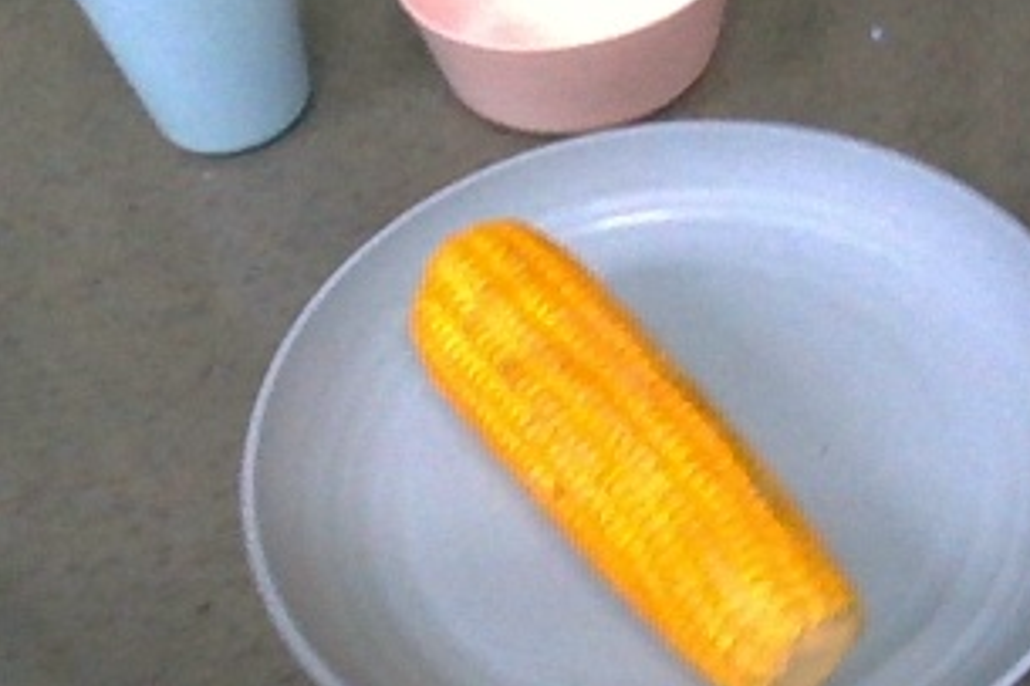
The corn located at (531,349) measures 4.5 centimeters across.
